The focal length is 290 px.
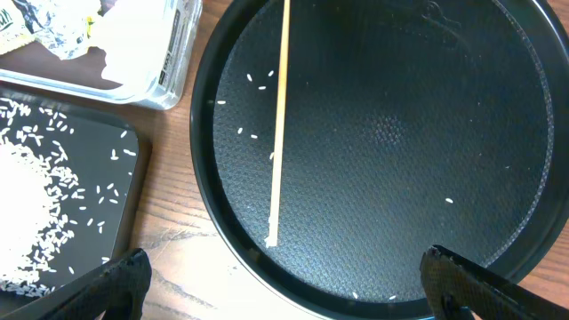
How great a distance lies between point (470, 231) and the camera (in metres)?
0.28

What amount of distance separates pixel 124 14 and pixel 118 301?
22.0 cm

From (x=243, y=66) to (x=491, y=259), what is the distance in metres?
0.30

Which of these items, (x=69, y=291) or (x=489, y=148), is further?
(x=489, y=148)

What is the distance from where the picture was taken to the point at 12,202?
259mm

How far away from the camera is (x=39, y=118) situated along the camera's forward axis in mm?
258

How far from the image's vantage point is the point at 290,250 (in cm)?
26.8

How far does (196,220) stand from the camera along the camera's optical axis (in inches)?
10.56

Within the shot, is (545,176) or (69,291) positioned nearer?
(69,291)

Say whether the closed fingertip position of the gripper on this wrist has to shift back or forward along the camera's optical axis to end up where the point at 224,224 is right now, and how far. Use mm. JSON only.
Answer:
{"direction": "forward", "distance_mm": 161}

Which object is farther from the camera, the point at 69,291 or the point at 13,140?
the point at 13,140

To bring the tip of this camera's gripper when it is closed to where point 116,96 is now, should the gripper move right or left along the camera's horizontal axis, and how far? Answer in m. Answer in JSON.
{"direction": "left", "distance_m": 0.103}

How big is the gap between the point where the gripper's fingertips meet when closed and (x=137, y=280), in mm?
45

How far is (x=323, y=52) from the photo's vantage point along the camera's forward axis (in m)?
0.27

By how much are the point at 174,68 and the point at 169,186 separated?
0.11 meters

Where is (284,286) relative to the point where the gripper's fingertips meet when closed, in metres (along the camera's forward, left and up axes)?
(0.165, 0.001, -0.080)

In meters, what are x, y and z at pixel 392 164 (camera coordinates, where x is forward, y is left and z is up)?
(0.272, -0.100, -0.003)

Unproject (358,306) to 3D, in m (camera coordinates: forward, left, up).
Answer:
(0.270, -0.068, -0.137)

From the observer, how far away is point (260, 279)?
257mm

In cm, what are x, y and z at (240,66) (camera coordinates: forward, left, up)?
(26.4, 4.2, 8.6)

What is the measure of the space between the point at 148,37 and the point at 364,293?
0.28m

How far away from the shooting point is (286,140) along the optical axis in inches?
10.51

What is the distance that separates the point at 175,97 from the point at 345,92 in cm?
15.1

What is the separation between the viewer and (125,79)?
0.759 ft

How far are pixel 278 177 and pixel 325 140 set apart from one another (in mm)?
55
